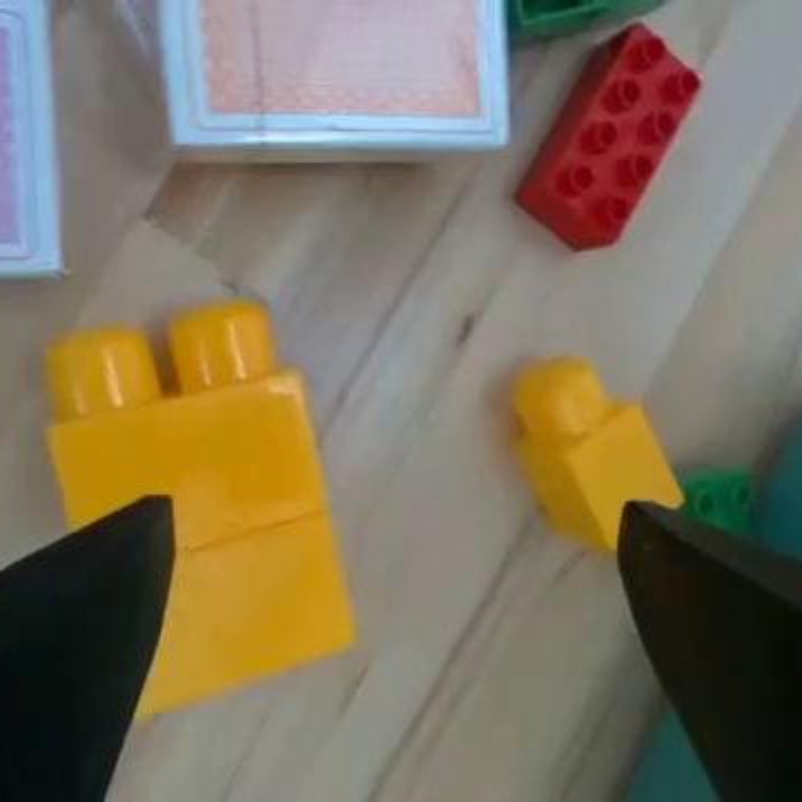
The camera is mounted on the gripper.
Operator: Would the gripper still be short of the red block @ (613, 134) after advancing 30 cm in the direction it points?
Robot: nope
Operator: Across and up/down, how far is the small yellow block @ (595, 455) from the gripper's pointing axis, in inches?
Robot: The in-plane displacement from the gripper axis to the small yellow block @ (595, 455) amounts to 2.7 in to the right and 1.4 in down.
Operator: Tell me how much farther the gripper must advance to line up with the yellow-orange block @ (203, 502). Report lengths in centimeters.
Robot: Approx. 6.2 cm.
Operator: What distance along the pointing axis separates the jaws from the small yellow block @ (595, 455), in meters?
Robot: 0.101 m ahead.
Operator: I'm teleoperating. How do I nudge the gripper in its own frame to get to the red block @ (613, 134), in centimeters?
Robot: Using the gripper's own axes, the move from the fingertips to the red block @ (613, 134) is 7.6 cm to the right, 5.5 cm up and 14.2 cm forward.
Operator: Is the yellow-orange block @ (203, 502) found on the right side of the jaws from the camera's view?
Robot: nope
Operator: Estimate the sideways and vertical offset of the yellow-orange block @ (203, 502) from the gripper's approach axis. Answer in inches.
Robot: The sideways and vertical offset from the gripper's axis to the yellow-orange block @ (203, 502) is 1.7 in to the left and 1.2 in down.
